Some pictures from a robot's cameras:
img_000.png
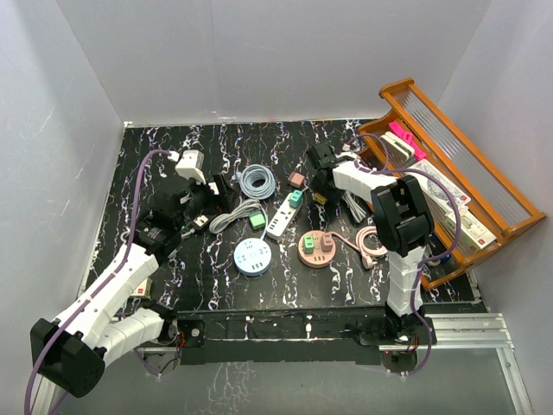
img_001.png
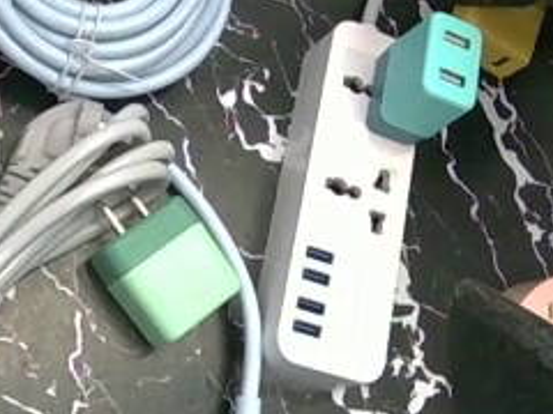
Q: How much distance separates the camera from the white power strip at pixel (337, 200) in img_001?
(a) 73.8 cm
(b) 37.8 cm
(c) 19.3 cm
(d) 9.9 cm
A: (b) 37.8 cm
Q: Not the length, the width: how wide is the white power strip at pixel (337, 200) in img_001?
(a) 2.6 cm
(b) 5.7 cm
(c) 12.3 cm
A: (b) 5.7 cm
